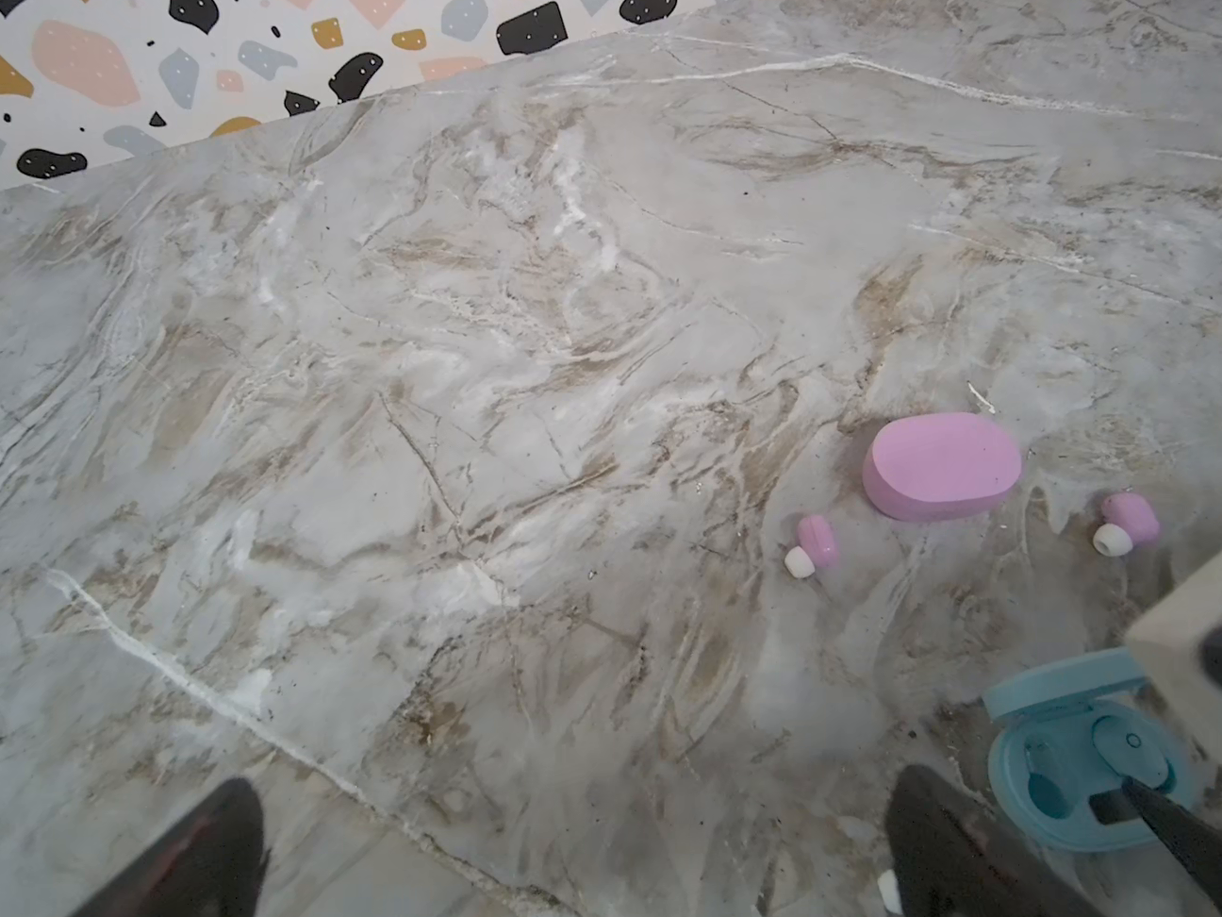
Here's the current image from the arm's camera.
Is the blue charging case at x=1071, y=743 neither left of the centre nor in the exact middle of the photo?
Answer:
Yes
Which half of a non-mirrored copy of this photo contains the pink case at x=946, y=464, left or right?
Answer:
Right
